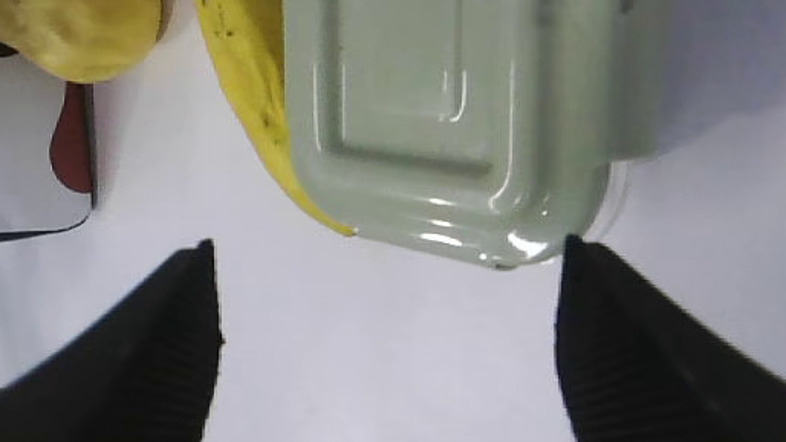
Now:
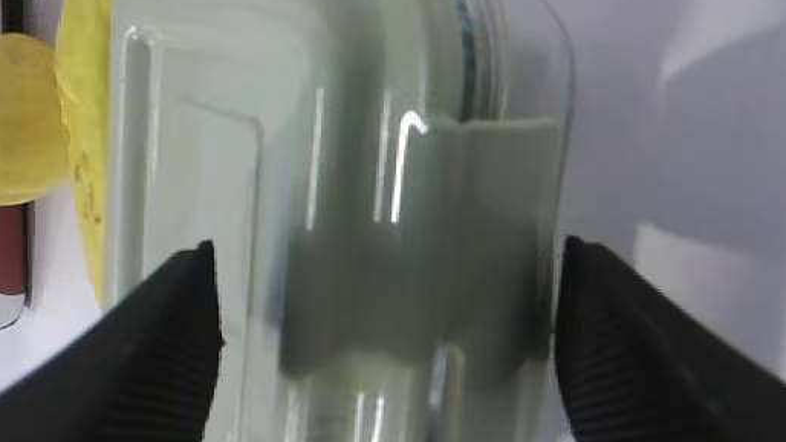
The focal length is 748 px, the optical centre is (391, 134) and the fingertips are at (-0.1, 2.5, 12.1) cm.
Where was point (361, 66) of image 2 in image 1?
out of view
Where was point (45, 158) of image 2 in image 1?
[135, 26]
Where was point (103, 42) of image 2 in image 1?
out of view
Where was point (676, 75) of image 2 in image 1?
out of view
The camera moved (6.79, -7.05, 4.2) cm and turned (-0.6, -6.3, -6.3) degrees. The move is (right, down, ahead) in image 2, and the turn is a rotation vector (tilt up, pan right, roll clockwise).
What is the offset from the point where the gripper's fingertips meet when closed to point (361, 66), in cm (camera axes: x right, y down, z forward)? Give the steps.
Same point in image 1: out of view, so can't triangulate
Depth ≈ 10.9 cm
Right of the camera = (x - centre x) * depth / focal length = (361 - 391) * 10.9 / 748 = -0.4 cm
Down from the camera = (y - centre y) * depth / focal length = (66 - 134) * 10.9 / 748 = -1.0 cm
Offset = (right, down, depth) - fingertips = (-0.4, -1.0, 10.9) - (-0.1, 2.5, 12.1) = (-0.3, -3.5, -1.2) cm
Would closing now pinch that exact spot? no
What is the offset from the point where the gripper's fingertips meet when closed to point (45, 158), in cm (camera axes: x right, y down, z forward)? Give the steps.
Same point in image 1: (135, 26)
Lens distortion: small
Corrected for the turn = (135, 26) rotated by (0.6, 6.3, 6.3) degrees = (237, -1)
Parallax in x = 237 - 45 = 192 px
Pixels from centre = 237 - 391 = -154 px
Depth = (focal length * move right - pixels from centre * move ahead) / parallax = (748 * 6.79 - (-154) * 4.2) / 192 = (5078.92 - (-646.8)) / 192 = 5725.72 / 192 = 29.8 cm
Right of the camera = (x - centre x) * depth / focal length = (45 - 391) * 29.8 / 748 = -13.8 cm
Down from the camera = (y - centre y) * depth / focal length = (158 - 134) * 29.8 / 748 = 1.0 cm
Offset = (right, down, depth) - fingertips = (-13.8, 1.0, 29.8) - (-0.1, 2.5, 12.1) = (-13.7, -1.5, 17.7) cm
Would closing now pinch that exact spot? no
